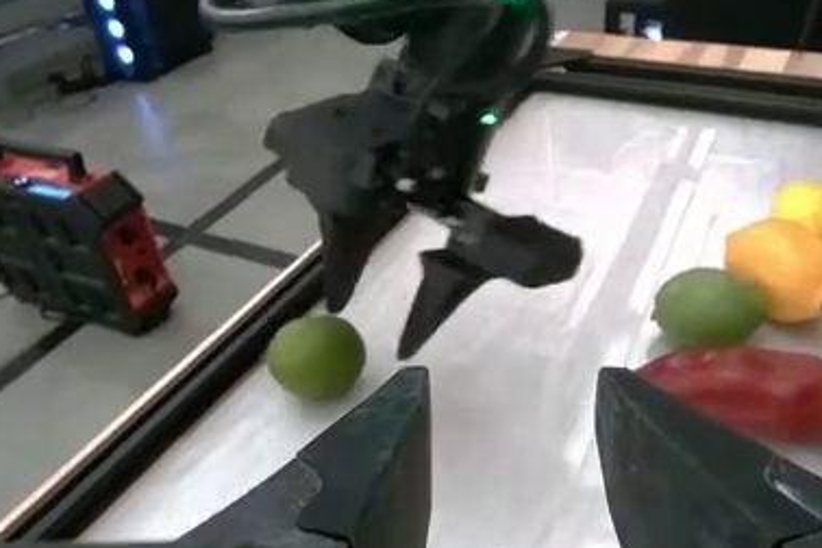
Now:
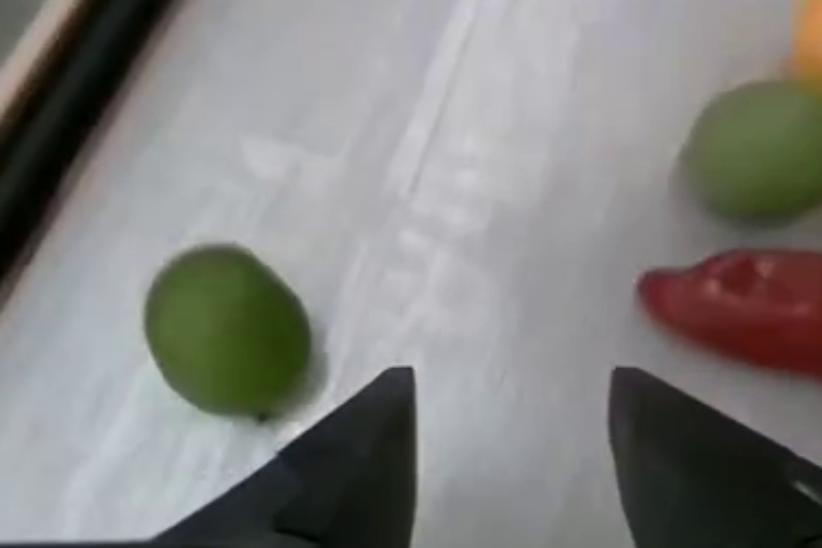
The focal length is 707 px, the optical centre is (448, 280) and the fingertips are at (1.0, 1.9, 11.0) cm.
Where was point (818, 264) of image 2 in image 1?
[737, 351]
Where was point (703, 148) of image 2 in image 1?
[661, 300]
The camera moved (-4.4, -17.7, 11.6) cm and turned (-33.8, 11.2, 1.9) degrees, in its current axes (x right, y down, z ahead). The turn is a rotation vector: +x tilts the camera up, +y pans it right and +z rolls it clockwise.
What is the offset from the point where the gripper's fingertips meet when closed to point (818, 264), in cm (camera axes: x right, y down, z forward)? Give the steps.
In image 1: (737, 351)
Lens distortion: small
With the camera's turn undone = (737, 351) rotated by (33.8, -11.2, -1.9) degrees = (603, -97)
Disparity in y = -97 − 264 = -361 px
Pixels from centre = -97 − 280 = -377 px
Depth = (focal length × move down − pixels from centre × move ahead) / disparity = (707 × (-17.7) − (-377) × 11.6) / (-361) = (-12513.9 − (-4373.2)) / (-361) = -8140.7 / (-361) = 22.6 cm
Right of the camera = (x − centre x) × depth / focal length = (818 − 448) × 22.6 / 707 = 11.8 cm
Down from the camera = (y − centre y) × depth / focal length = (264 − 280) × 22.6 / 707 = -0.5 cm
Offset = (right, down, depth) − fingertips = (11.8, -0.5, 22.6) − (1.0, 1.9, 11.0) = (10.8, -2.4, 11.6) cm
Between the fingers? no
